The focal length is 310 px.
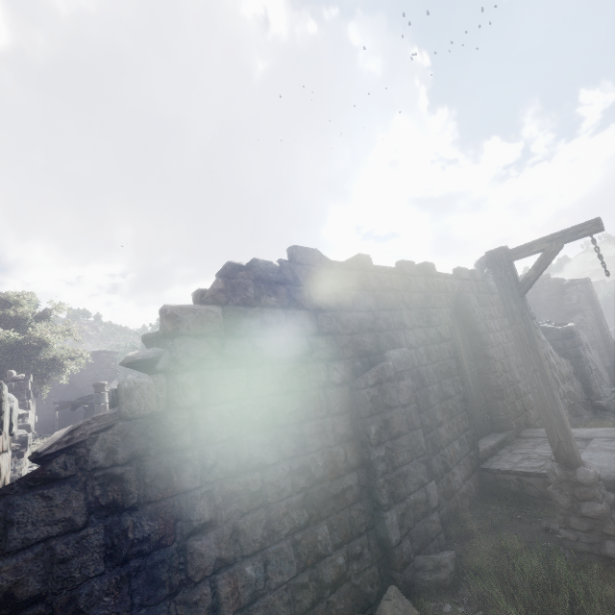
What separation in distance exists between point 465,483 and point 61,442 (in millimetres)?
7060

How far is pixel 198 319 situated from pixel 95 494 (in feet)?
6.32

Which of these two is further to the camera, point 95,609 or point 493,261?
point 493,261

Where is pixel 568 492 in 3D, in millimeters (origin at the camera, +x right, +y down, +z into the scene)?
(3851, 2731, 4539)

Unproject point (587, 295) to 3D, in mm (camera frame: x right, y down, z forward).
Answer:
(18873, -809, 20719)

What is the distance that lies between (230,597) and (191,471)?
51.9 inches

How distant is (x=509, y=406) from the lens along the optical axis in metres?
8.77

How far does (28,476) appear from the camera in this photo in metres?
2.53

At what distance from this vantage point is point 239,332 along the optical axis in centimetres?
410

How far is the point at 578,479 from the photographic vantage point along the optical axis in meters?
4.44

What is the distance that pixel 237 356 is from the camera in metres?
3.99

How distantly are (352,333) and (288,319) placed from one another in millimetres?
1359

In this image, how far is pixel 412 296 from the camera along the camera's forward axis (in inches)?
277

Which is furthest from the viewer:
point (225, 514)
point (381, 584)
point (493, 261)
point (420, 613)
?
point (493, 261)

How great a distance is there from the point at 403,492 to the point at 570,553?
2424 millimetres

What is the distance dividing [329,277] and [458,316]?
5.41 metres

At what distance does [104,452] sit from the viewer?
288cm

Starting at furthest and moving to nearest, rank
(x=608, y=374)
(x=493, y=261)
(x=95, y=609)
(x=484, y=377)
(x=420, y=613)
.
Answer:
1. (x=608, y=374)
2. (x=484, y=377)
3. (x=493, y=261)
4. (x=420, y=613)
5. (x=95, y=609)

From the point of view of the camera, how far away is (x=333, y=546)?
13.3ft

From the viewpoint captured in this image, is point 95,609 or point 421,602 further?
point 421,602

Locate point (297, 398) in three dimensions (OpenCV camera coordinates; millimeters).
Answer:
(-143, 1290, 4367)

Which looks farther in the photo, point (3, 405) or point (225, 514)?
point (225, 514)

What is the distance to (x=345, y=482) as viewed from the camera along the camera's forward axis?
446 cm
